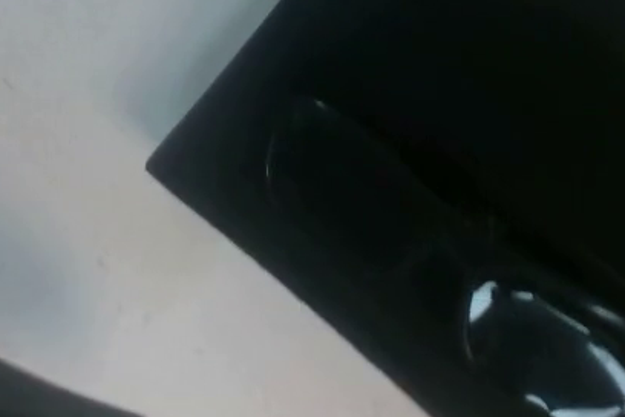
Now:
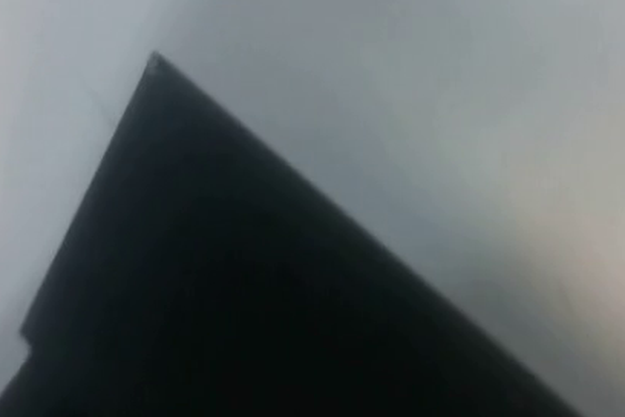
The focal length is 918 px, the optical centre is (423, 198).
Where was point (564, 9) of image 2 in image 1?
out of view
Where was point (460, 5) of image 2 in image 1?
out of view
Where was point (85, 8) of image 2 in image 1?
out of view
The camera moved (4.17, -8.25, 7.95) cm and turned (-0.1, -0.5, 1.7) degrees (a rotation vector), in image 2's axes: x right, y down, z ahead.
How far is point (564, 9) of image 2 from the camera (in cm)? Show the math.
Match in image 1: out of view, so can't triangulate
Depth ≈ 20.4 cm
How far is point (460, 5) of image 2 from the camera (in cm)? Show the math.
Match in image 1: out of view, so can't triangulate
Depth ≈ 20.8 cm
